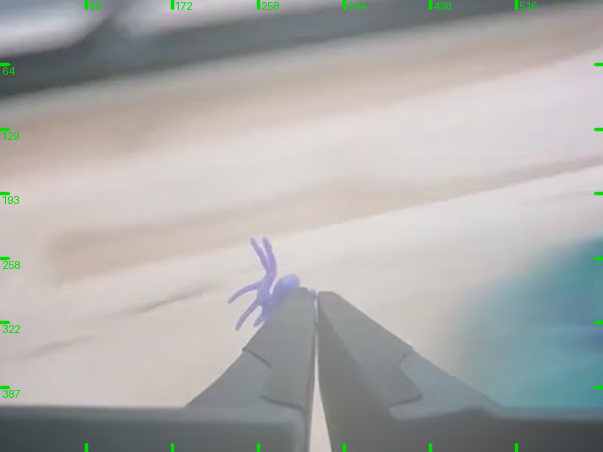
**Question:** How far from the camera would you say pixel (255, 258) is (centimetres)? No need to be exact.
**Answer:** 23 cm or so.

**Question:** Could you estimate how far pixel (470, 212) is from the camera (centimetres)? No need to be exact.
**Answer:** Depth: 25 cm.

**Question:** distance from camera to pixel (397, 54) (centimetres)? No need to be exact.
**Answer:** I'd estimate 26 cm.

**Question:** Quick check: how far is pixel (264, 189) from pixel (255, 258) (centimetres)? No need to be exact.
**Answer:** 3 cm

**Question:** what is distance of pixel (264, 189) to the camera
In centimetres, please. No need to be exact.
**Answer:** It's roughly 23 cm from the lens.

